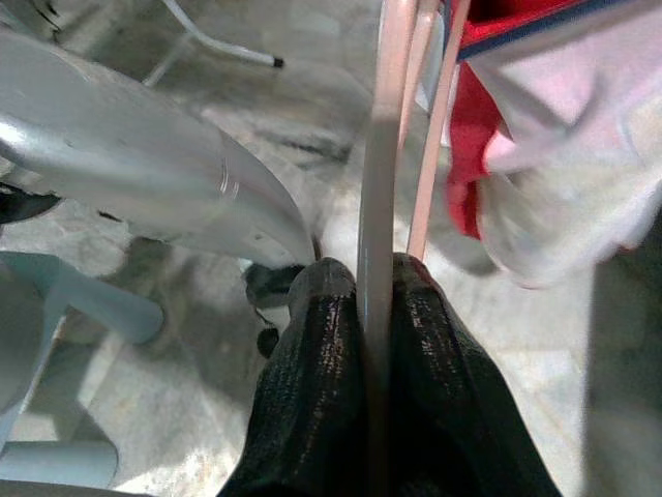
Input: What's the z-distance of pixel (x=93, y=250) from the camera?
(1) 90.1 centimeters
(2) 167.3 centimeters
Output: 1
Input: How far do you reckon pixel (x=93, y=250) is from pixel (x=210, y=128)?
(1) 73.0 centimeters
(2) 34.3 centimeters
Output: 1
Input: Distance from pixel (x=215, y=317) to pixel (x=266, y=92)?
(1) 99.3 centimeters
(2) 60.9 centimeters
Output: 2
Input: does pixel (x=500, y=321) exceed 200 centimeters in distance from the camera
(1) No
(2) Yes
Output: 1
